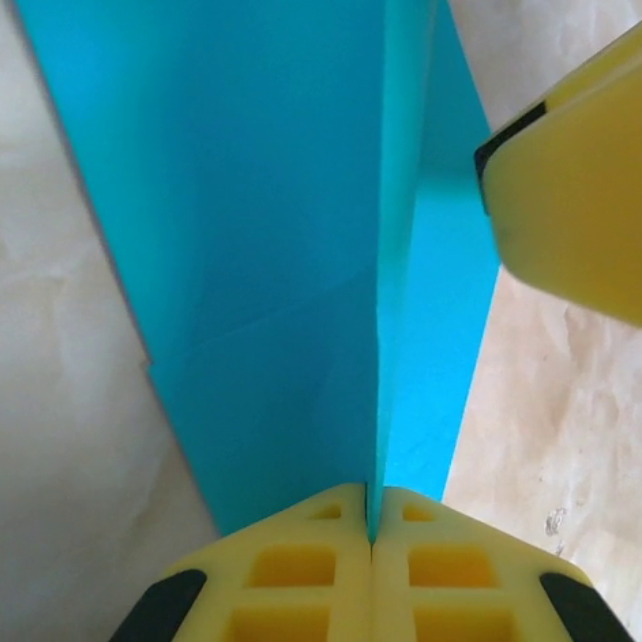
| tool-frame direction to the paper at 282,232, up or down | Up. |
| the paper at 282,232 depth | 9.9 cm. |
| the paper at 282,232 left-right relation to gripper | Left. |
